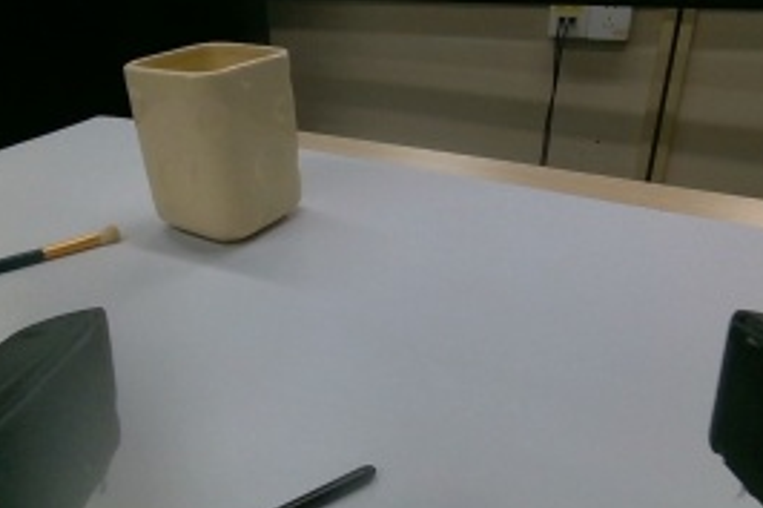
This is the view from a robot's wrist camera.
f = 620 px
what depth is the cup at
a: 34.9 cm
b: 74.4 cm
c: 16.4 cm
a: 34.9 cm
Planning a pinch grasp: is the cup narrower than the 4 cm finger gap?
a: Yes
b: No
b: No
